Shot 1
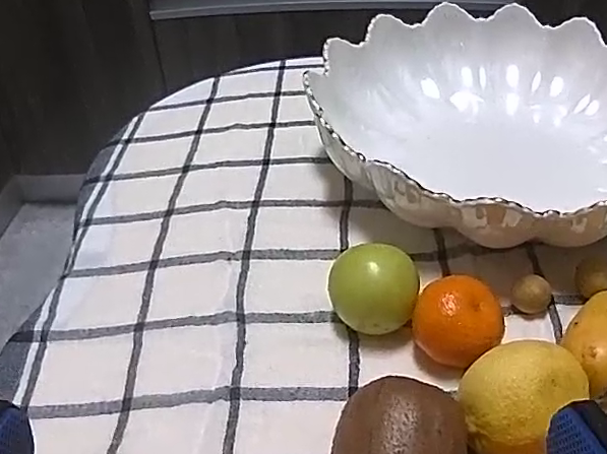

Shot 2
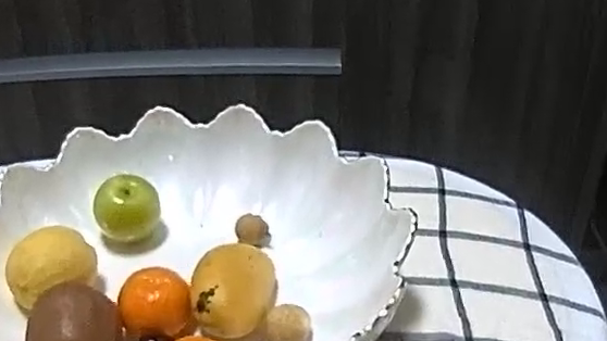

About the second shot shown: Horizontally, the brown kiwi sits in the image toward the left.
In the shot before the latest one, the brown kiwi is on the right.
